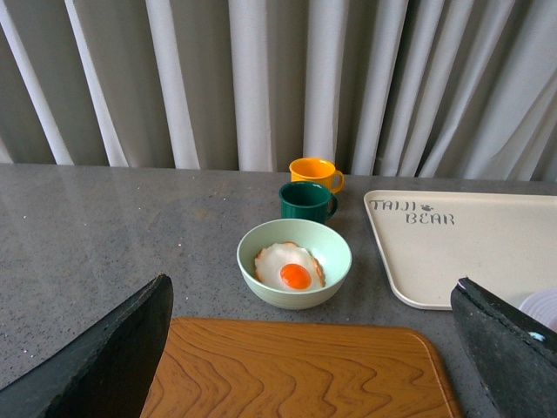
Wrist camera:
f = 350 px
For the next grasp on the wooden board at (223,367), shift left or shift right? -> left
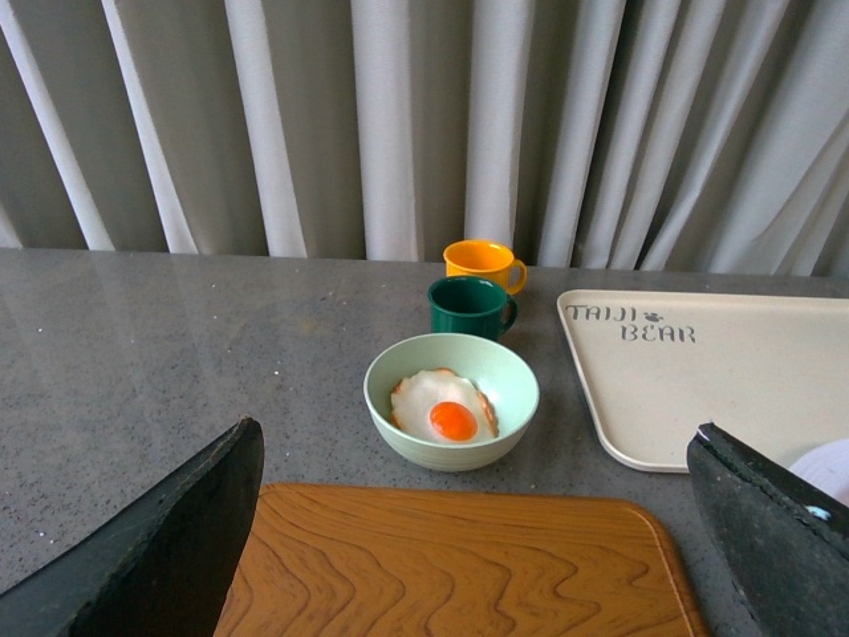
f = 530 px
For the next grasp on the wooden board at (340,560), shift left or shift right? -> left
